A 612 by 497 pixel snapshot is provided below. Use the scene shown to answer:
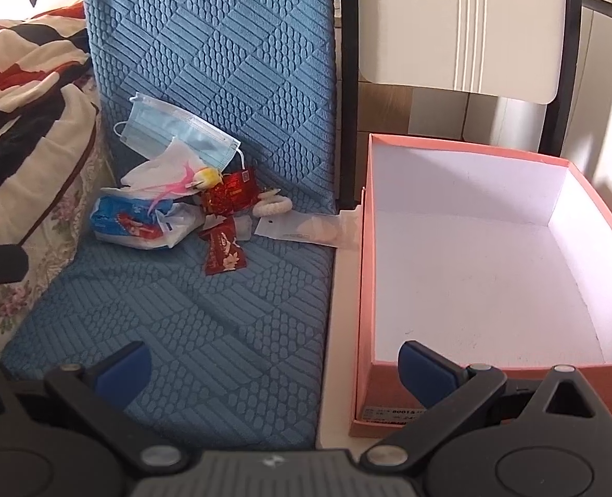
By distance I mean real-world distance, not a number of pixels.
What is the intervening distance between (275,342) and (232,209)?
0.215 meters

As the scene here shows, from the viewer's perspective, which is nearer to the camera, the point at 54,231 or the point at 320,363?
the point at 320,363

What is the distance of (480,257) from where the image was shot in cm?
46.9

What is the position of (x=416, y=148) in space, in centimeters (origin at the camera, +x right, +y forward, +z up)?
(14.1, 46.6, 12.7)

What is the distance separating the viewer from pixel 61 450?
0.158 feet

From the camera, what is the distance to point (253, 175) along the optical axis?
52.3 centimetres

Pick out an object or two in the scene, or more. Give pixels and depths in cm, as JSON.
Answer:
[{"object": "pink box", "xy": [496, 286], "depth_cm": 43.1}, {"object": "blue cushion", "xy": [186, 337], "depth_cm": 37.1}]

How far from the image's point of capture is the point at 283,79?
442 millimetres

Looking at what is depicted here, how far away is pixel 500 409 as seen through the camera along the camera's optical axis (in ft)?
0.256

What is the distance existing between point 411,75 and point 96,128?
443 mm

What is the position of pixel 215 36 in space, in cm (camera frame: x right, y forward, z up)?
(-10.7, 41.5, 26.3)

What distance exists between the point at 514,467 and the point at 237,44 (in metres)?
0.483

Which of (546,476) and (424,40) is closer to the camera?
(546,476)

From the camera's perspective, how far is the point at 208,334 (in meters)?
0.375

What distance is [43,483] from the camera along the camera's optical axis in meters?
0.040

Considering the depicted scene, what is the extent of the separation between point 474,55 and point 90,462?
1.662 ft

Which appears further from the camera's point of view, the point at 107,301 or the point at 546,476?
the point at 107,301

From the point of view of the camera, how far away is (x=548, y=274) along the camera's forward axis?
446 millimetres
